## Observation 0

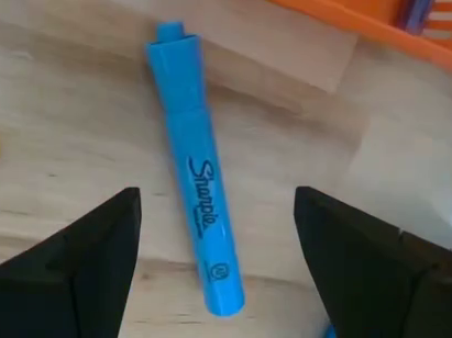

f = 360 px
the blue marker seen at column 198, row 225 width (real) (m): 0.016
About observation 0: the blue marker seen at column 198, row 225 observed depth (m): 0.137
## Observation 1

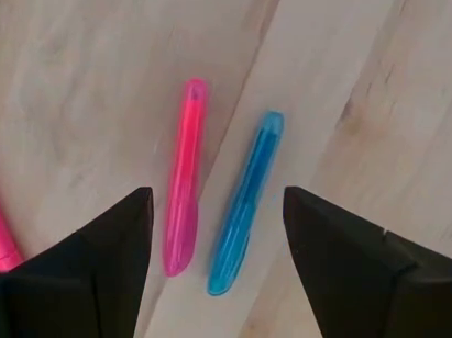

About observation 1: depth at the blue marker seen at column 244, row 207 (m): 0.158
